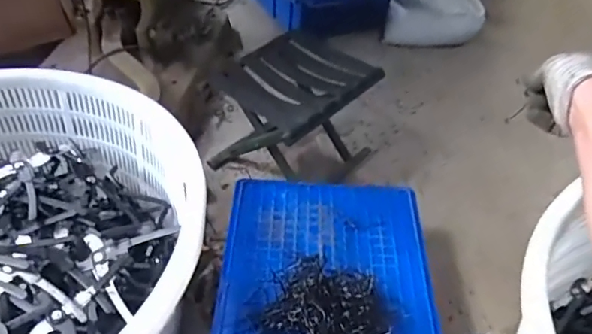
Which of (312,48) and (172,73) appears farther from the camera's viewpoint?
(172,73)

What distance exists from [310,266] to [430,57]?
108.6cm

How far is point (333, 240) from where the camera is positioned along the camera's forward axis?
2.785ft

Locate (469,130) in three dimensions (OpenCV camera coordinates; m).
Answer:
(0.435, -0.091, 1.251)

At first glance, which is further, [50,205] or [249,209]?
[249,209]

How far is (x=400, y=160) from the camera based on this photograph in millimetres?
1237

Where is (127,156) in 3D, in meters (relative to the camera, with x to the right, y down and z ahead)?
(-0.303, -0.020, 0.894)

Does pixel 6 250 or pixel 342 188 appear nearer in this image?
pixel 6 250

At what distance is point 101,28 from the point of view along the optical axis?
3.994 feet

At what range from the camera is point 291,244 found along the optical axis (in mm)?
839

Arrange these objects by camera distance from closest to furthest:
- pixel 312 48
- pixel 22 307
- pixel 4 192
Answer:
pixel 22 307, pixel 4 192, pixel 312 48

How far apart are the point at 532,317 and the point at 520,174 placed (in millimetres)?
645

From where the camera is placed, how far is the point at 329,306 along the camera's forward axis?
0.664 metres

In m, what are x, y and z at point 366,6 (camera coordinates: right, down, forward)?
(0.222, -0.502, 1.560)

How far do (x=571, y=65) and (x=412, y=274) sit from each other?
45.1cm

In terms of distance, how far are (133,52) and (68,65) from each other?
183mm

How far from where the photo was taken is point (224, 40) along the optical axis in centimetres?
147.8

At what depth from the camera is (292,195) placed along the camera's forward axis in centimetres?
92.7

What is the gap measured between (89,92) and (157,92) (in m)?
0.244

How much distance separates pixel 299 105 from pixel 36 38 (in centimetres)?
75.2

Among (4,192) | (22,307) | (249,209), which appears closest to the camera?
(22,307)

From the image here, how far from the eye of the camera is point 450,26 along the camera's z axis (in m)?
1.529

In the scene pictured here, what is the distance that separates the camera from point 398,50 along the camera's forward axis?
163.0 centimetres
